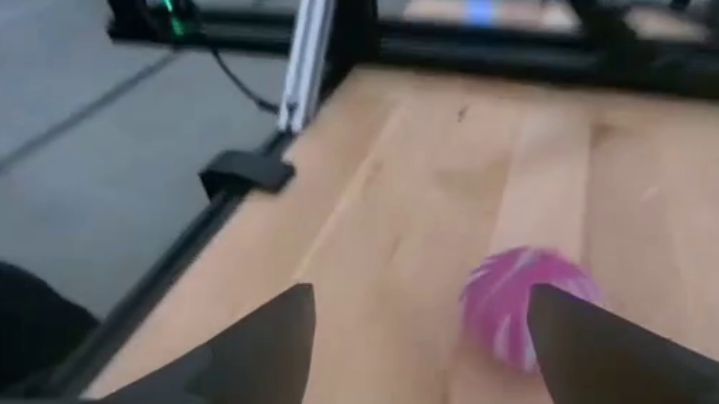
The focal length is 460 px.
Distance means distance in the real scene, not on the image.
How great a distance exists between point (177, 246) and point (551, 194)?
0.216 m

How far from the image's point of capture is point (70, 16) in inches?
114.46

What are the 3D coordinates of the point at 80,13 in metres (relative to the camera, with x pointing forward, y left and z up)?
(2.940, 1.697, 1.149)

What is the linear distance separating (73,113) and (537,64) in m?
2.151

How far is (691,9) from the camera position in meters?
0.403

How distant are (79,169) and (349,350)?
1.803m

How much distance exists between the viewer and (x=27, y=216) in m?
1.520

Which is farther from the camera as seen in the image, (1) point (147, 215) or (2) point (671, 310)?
(1) point (147, 215)

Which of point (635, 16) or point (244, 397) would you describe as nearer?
point (244, 397)

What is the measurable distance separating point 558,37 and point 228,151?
0.272m

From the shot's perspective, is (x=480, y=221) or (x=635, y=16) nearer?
(x=480, y=221)

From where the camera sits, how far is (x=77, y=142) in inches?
72.69

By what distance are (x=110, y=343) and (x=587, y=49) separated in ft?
1.230

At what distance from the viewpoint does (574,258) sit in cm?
22.7

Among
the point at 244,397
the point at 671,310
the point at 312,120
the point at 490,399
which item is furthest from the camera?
the point at 312,120

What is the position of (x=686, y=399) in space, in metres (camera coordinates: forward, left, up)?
(0.056, -0.043, -0.026)

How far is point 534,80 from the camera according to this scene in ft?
1.193

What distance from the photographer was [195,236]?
0.876ft

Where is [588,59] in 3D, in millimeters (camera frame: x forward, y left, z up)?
(350, -178, 111)

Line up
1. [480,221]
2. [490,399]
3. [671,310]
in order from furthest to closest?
[480,221] → [671,310] → [490,399]

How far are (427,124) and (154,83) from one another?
215.6 cm

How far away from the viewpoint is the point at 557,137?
307 millimetres

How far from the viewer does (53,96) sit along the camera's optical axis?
2155 millimetres
